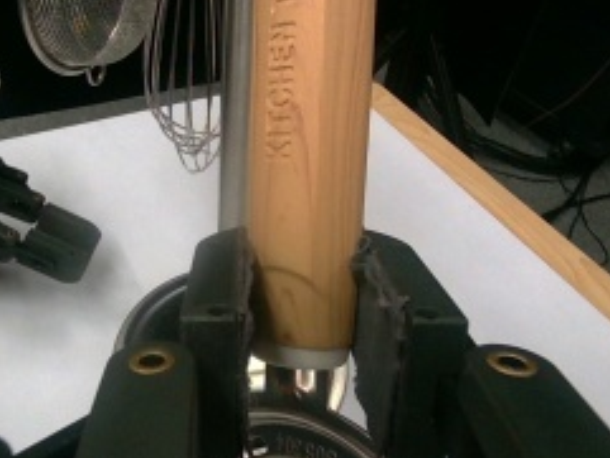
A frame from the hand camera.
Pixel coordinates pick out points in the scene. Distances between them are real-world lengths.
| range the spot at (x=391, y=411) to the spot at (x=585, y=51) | 160 centimeters. |
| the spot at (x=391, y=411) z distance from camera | 8 centimeters. |
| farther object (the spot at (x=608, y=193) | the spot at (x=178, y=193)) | The spot at (x=608, y=193). |
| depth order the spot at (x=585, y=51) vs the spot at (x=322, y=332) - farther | The spot at (x=585, y=51). |
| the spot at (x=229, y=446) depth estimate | 8 centimeters. |
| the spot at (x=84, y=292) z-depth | 37 centimeters. |
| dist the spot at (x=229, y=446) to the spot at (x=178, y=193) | 39 centimeters. |
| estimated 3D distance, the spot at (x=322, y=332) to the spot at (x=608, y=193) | 173 centimeters. |
